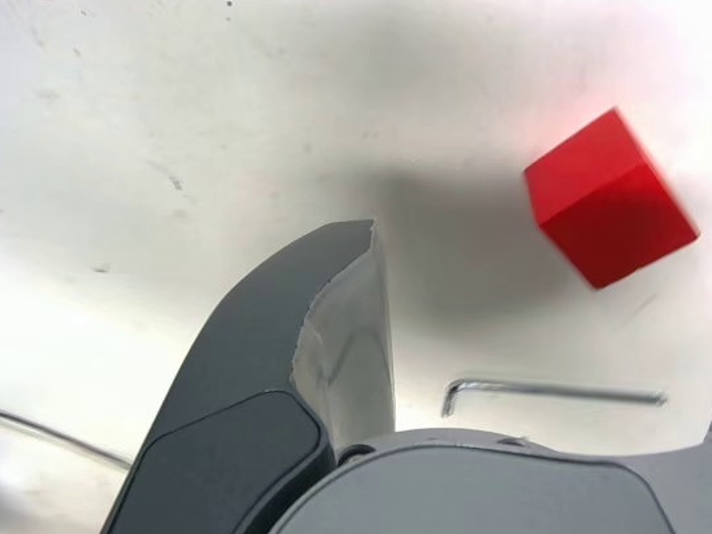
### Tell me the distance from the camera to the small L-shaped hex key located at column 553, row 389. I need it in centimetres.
28.6

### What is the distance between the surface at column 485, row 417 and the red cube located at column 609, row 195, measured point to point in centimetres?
18.6

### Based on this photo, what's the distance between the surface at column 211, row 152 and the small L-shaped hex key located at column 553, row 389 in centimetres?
21.8

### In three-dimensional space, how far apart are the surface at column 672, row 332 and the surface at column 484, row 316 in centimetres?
9.3

